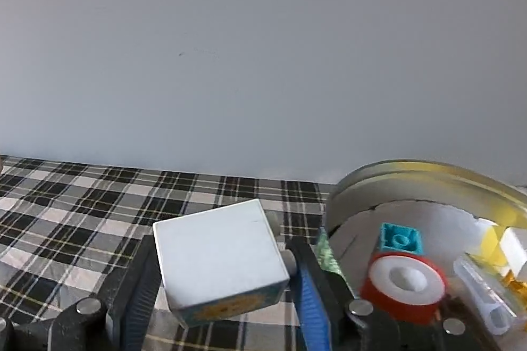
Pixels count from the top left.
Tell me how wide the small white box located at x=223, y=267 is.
roughly 3.6 cm
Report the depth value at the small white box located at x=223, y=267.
roughly 9.3 cm
